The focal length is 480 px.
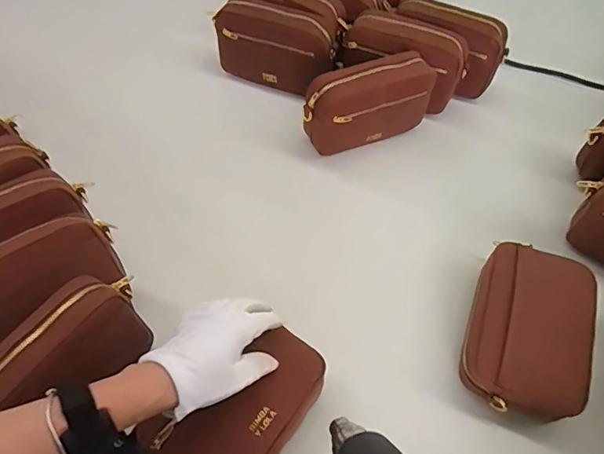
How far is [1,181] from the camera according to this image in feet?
1.782

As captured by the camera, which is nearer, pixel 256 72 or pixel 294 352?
pixel 294 352

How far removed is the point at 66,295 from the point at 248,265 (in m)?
0.260

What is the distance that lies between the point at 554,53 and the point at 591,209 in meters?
0.699

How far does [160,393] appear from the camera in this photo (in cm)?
38.3

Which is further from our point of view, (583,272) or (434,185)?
(434,185)

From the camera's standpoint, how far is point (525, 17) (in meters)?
1.141

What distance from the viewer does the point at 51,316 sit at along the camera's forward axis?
449 mm

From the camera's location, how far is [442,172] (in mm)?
722

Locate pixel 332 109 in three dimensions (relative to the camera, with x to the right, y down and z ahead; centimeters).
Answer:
(4.2, -16.5, 66.9)

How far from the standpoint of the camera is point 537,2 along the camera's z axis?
112.1cm

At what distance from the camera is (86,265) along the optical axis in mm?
530

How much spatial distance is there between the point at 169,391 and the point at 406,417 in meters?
0.276

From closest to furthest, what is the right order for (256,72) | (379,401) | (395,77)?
1. (379,401)
2. (395,77)
3. (256,72)

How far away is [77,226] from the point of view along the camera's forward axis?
0.516 m

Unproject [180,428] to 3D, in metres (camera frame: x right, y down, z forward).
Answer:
(-0.115, 0.190, 0.450)

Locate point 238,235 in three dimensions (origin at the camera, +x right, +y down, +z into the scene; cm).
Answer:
(-9.4, 1.2, 70.3)

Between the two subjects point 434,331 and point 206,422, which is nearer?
point 206,422

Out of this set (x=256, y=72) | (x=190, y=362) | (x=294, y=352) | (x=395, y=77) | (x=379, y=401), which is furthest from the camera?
(x=256, y=72)

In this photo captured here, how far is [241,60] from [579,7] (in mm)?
812

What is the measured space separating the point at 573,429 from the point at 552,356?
8.4 centimetres

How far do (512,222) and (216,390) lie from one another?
1.608ft

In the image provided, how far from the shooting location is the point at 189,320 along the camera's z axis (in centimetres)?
46.6
